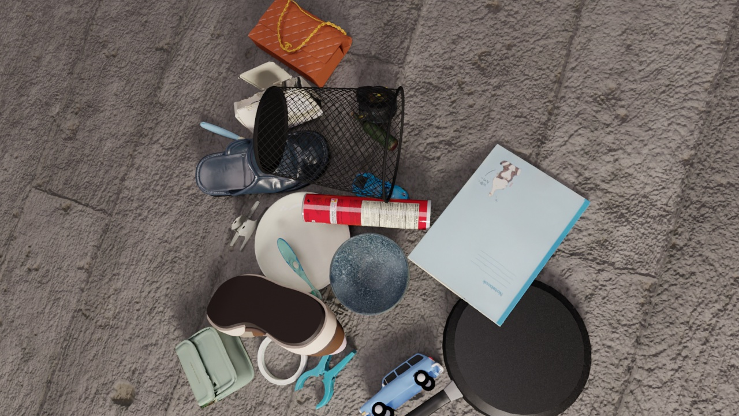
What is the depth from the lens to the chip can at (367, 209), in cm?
90.0
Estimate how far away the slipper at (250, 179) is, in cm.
96.9
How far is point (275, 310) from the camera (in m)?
0.87
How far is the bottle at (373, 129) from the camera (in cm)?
95.9
